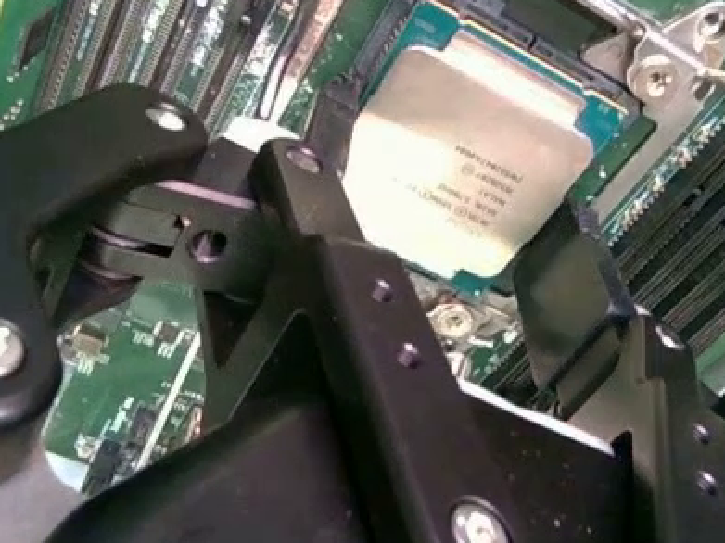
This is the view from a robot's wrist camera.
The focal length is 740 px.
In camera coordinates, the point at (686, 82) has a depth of 5 in.
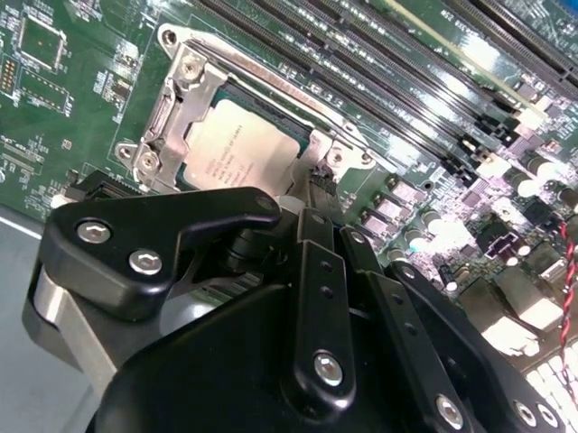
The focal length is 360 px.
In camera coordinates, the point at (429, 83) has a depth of 5 in.
